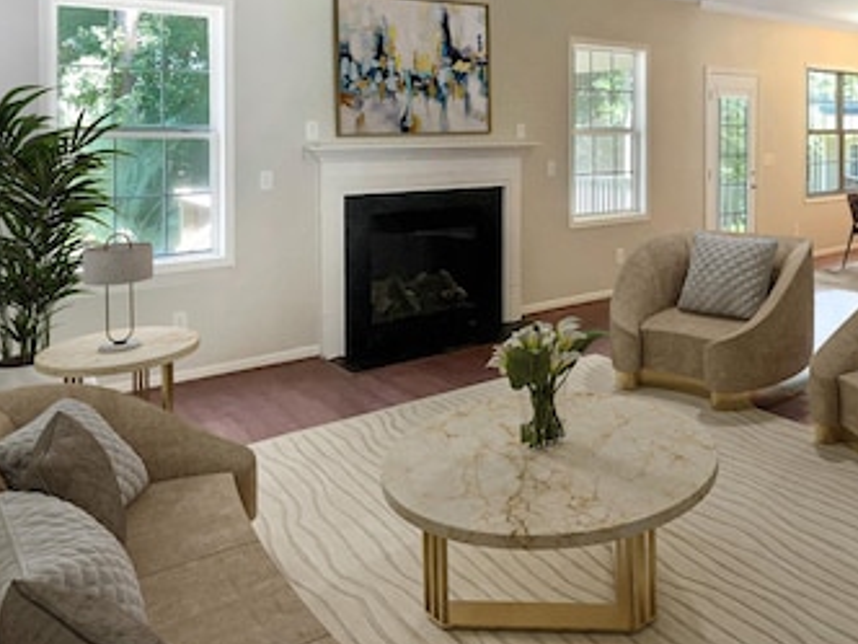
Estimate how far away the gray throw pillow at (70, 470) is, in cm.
208.6
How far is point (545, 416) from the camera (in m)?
2.83
